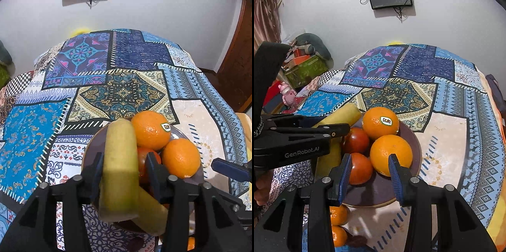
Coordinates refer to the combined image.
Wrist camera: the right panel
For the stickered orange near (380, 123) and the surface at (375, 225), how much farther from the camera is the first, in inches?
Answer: 2.7
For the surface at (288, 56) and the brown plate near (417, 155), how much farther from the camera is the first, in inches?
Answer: 34.0
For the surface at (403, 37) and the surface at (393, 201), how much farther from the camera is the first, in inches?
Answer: 32.1
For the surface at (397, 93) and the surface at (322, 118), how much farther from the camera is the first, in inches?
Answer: 6.1
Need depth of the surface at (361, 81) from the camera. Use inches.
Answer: 16.2
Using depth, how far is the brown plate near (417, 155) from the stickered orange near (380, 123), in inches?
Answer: 3.2
